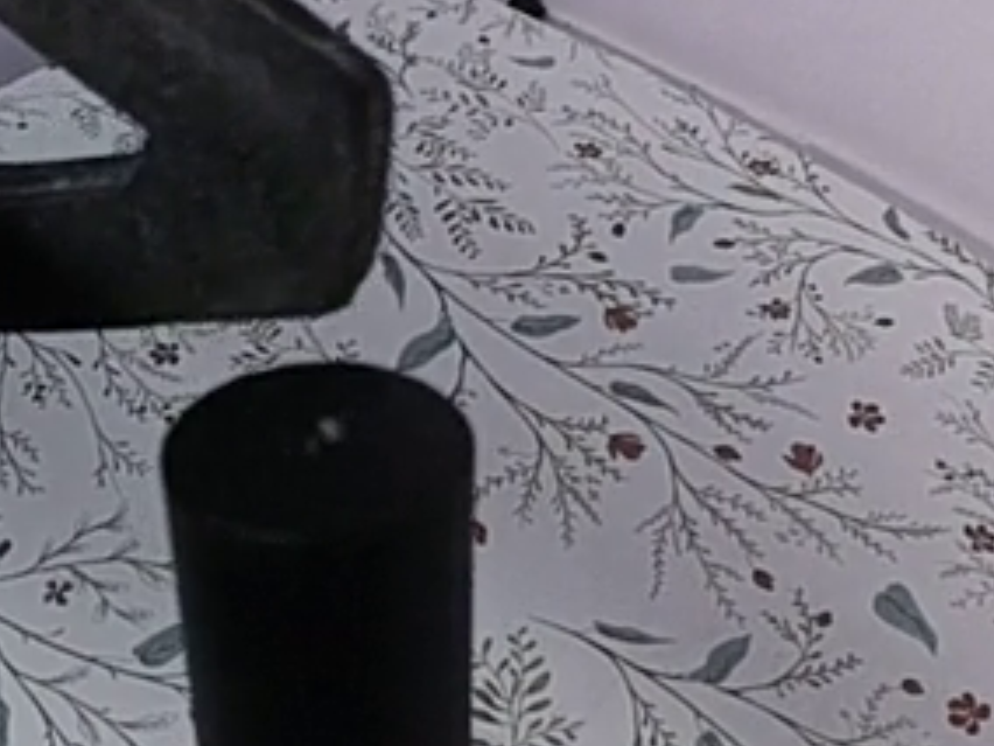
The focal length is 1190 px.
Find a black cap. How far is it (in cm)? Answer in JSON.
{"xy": [316, 478], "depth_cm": 5.1}
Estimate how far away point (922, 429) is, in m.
0.46
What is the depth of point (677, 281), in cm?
53.3
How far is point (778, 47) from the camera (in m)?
0.61
